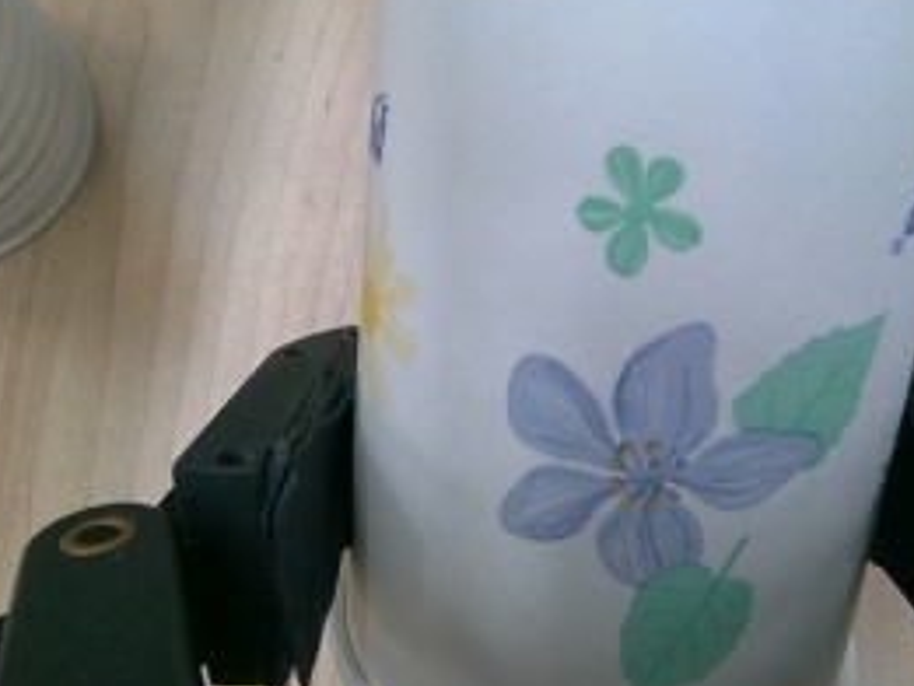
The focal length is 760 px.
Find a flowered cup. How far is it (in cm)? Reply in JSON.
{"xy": [667, 120], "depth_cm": 5.7}
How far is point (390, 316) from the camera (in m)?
0.07
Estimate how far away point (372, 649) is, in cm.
8.9
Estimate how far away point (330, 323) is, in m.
0.17
